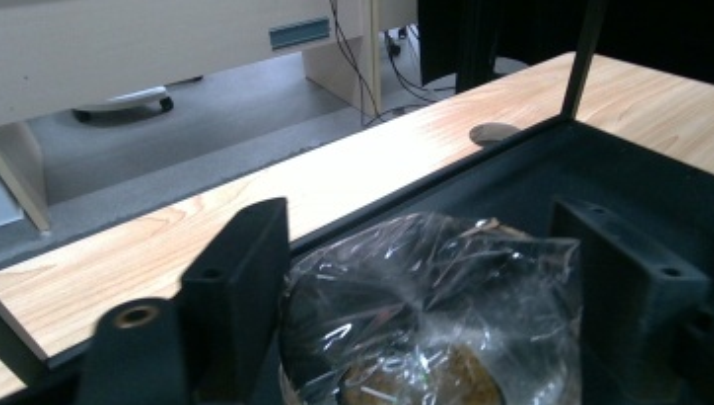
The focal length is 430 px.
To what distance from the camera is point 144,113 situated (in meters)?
2.11

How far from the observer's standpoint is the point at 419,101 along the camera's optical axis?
1.85 metres

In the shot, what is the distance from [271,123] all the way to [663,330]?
1971 mm

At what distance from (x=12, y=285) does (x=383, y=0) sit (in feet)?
4.95

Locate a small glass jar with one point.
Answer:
[428, 360]

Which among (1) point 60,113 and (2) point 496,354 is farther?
(1) point 60,113

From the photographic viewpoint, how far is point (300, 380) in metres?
0.08

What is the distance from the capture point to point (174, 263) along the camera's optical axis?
0.30m

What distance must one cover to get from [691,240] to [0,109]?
1.56m

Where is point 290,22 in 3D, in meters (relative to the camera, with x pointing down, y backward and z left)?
(-0.621, -1.489, 0.227)

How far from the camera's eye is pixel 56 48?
1199mm

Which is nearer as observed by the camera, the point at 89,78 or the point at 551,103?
the point at 551,103

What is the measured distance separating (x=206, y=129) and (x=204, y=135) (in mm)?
57

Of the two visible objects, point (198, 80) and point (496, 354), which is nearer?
point (496, 354)

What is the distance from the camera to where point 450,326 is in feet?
0.24

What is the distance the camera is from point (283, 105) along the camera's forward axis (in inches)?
82.76

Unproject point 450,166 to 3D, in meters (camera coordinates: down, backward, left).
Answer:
(-0.027, -0.329, -0.073)

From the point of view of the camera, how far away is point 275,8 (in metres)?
1.43
